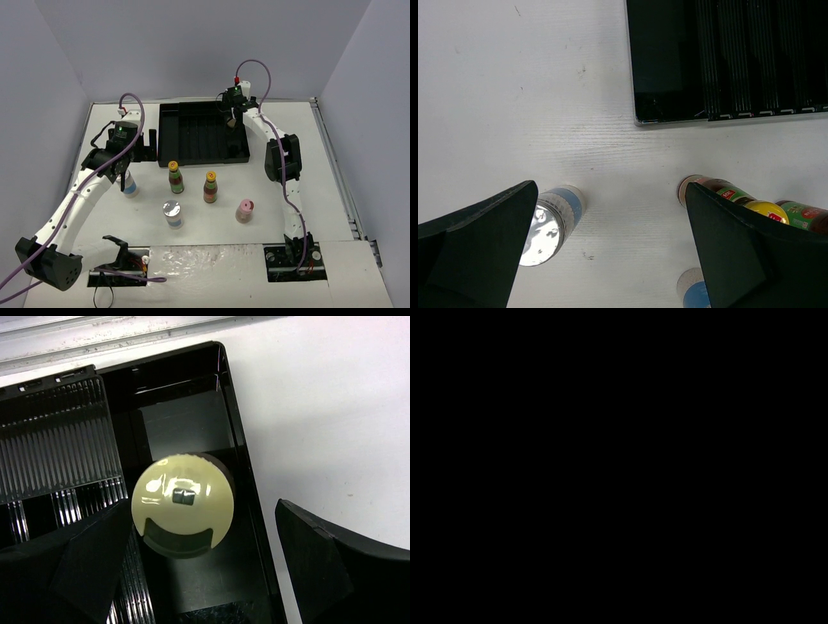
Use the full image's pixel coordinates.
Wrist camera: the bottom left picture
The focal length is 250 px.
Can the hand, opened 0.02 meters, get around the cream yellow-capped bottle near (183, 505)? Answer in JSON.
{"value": false}
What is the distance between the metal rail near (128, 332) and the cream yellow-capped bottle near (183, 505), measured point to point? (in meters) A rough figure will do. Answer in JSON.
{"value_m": 0.21}
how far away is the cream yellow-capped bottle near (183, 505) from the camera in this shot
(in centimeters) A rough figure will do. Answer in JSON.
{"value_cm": 11}
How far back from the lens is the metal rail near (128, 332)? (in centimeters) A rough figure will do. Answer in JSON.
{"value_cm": 25}
